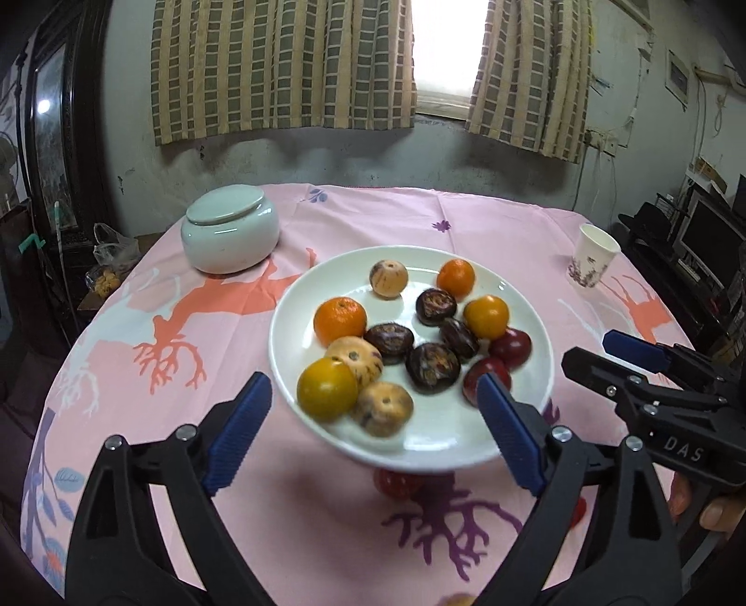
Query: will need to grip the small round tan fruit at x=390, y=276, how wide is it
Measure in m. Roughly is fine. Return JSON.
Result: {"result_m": 0.04}
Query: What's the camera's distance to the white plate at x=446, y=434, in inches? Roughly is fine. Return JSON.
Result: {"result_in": 8}
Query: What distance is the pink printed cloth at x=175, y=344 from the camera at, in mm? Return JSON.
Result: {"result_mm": 239}
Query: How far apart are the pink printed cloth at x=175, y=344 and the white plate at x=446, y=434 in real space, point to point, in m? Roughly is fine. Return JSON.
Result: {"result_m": 0.27}
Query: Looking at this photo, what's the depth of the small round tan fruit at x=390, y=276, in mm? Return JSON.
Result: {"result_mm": 288}
